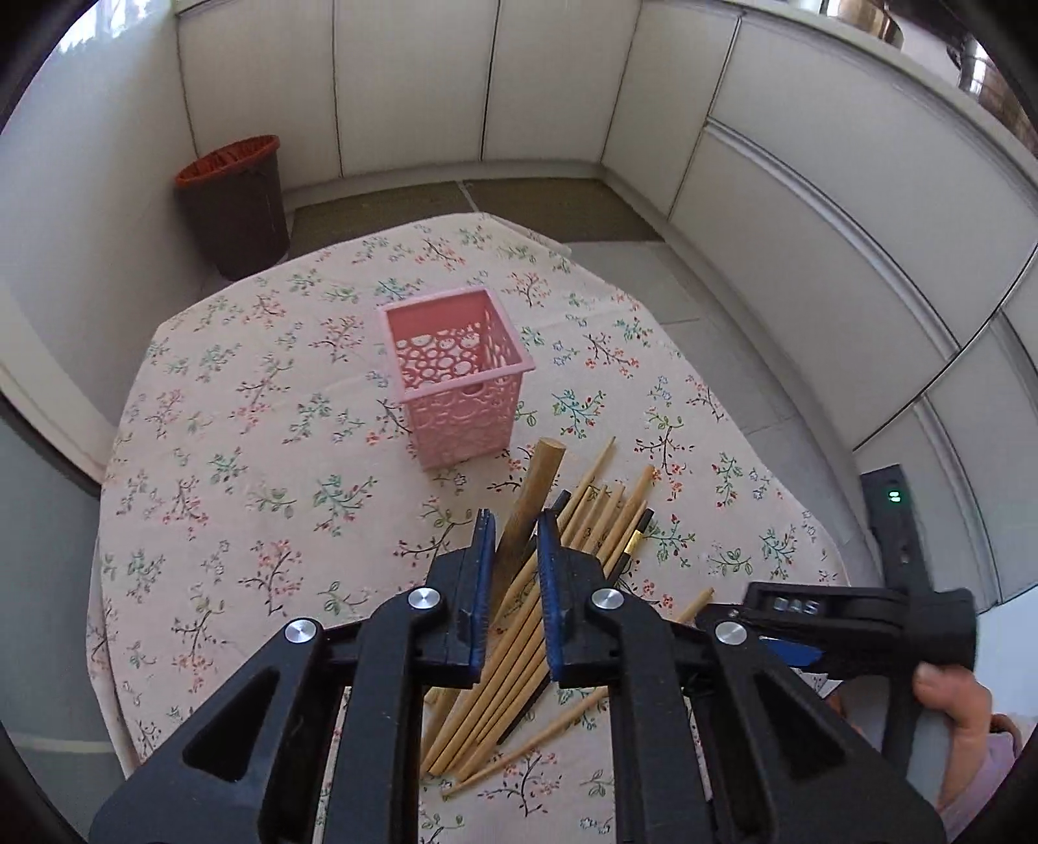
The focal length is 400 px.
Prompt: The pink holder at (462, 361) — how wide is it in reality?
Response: ~7.7 centimetres

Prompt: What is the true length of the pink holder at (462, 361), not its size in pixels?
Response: ~11.5 centimetres

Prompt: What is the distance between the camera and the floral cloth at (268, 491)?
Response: ~26.0 centimetres

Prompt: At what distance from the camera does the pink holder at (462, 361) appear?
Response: ~30.2 centimetres

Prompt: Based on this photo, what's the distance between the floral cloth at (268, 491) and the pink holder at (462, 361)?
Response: ~18.3 centimetres

